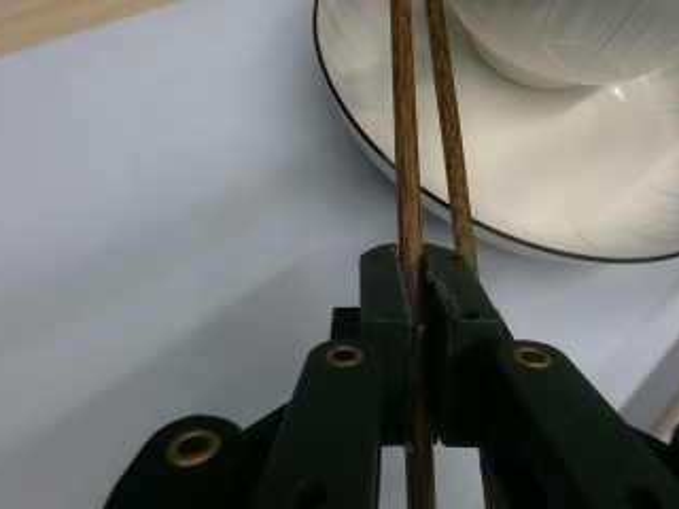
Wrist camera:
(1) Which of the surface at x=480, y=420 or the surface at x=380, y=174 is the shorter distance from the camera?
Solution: the surface at x=480, y=420
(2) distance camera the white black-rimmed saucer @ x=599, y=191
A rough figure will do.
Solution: about 178 millimeters
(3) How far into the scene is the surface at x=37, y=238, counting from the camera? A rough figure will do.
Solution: about 153 millimeters
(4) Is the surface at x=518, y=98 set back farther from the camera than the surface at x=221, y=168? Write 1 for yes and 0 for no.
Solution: 1
